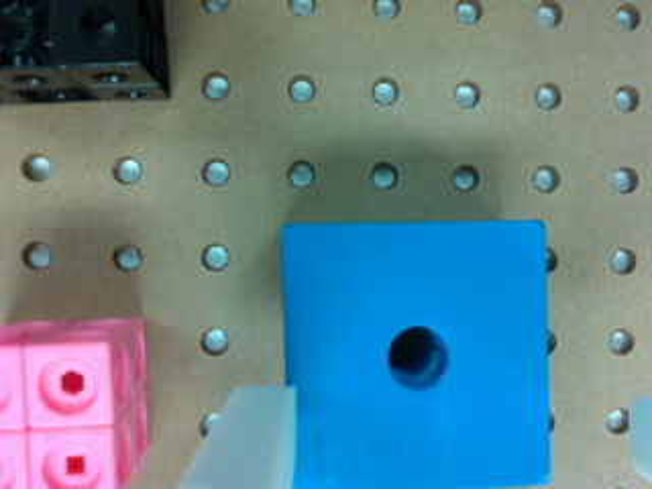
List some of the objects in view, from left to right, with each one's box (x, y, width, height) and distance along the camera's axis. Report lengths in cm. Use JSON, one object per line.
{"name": "pink cube block", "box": [0, 430, 31, 59], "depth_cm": 14.6}
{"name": "pink cube block", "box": [0, 320, 71, 110], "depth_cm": 15.4}
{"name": "pink cube block", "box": [24, 318, 123, 110], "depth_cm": 14.7}
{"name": "pink cube block", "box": [29, 389, 120, 100], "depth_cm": 14.8}
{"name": "blue block", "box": [283, 222, 267, 267], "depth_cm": 18.2}

